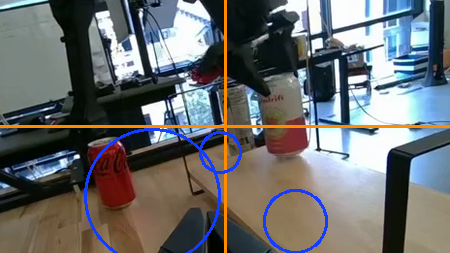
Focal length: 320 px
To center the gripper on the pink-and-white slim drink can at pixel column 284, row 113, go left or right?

Looks like right.

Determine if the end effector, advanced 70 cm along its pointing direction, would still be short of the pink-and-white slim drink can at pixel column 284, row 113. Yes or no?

no

